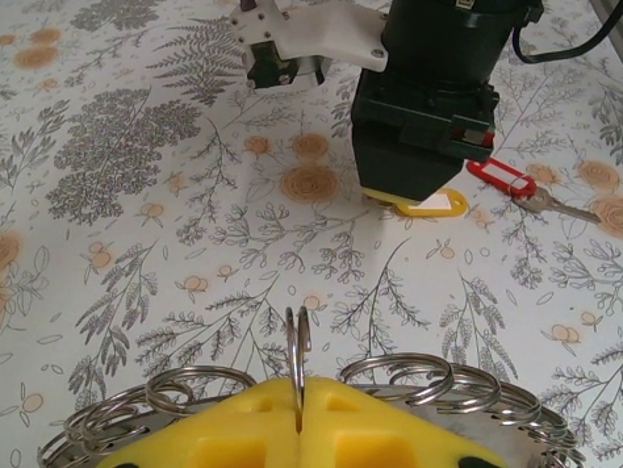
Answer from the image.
Compute the depth of the surface at (251, 350) in camera coordinates. In inches, please. Digits only.
11

What is the depth value of the surface at (70, 327) (inches)? Digits only.
11

How do the surface at (254, 285) and the surface at (485, 57) compare, which is closer to the camera?
surface at (485, 57)

From the camera's point of view, is the surface at (561, 170) more than 20 inches away? True or false?
False

Estimate how far from the lens the surface at (578, 321) is. In inches, please. Digits only.
11

Based on this photo, what's the distance between the surface at (254, 285) and the surface at (225, 429) (inches)? Digits only.
9

